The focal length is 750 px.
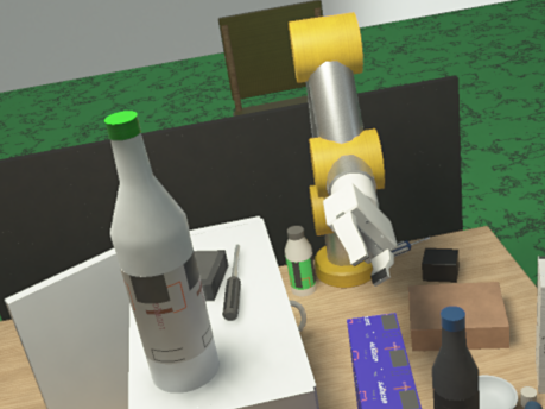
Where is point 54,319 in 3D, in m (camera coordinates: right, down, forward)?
(-0.307, 0.161, 1.049)

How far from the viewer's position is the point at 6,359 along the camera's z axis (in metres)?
1.36

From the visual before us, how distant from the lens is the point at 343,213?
977 mm

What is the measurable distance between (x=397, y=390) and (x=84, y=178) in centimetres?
99.8

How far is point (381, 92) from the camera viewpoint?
5.077 ft

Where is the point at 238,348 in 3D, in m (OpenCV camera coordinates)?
(-0.039, 0.163, 0.845)

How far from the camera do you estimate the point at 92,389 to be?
112.5 centimetres

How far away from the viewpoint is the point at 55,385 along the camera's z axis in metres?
1.08

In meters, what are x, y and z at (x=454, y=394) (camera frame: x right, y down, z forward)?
(0.231, 0.241, 0.950)

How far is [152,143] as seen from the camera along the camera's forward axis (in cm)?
153.2

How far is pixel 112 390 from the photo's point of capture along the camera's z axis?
1.15m

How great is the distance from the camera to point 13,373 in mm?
1321

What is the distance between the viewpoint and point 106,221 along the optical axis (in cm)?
159.9
